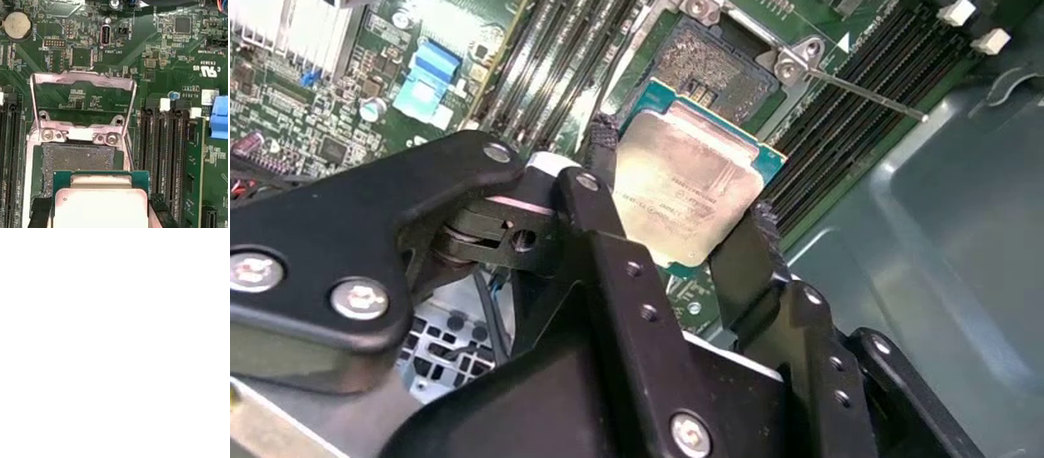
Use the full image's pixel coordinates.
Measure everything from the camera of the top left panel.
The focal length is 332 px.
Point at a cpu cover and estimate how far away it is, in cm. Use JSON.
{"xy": [82, 97], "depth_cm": 24.3}
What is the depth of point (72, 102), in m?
0.24
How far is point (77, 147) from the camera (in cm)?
23.7
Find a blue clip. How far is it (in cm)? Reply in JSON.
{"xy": [222, 117], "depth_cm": 23.7}
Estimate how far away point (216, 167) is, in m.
0.24
